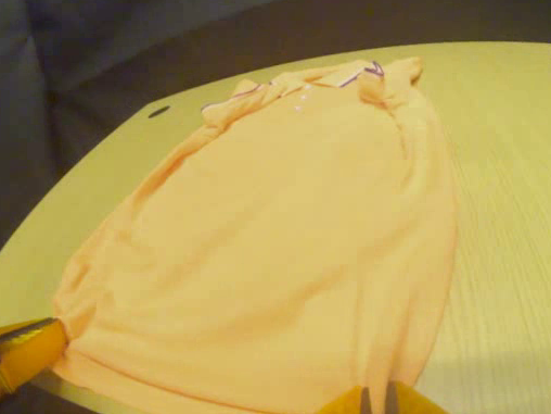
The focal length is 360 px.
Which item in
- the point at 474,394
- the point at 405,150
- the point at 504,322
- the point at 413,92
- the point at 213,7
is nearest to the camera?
the point at 474,394

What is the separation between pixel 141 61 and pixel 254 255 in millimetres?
804

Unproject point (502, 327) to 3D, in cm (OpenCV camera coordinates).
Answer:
(10.7, 6.5, 13.1)

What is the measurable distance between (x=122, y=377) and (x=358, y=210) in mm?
208

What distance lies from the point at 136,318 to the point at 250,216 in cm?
12.3

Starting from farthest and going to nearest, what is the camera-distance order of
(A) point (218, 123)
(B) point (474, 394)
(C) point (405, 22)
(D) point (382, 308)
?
1. (C) point (405, 22)
2. (A) point (218, 123)
3. (D) point (382, 308)
4. (B) point (474, 394)

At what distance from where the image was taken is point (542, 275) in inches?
5.63

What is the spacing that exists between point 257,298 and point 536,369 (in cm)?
15.8

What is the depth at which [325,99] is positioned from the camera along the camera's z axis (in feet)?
1.45

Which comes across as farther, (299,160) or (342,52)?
(342,52)

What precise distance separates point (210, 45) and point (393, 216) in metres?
0.72

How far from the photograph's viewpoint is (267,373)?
16.0cm

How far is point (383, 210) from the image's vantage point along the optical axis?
22.8cm

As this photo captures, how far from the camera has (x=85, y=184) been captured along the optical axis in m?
0.52

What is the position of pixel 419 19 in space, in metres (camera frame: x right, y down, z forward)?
(0.257, -0.457, 0.585)

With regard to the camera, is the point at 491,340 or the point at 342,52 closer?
the point at 491,340

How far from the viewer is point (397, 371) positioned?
5.40 inches

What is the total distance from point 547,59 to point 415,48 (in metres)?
0.26

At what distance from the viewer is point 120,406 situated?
0.562ft

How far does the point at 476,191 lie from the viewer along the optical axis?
0.21 metres

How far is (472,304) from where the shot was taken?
0.487 feet

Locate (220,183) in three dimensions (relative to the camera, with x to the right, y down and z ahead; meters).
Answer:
(-0.054, -0.027, 0.337)

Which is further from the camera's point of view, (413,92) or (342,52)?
(342,52)
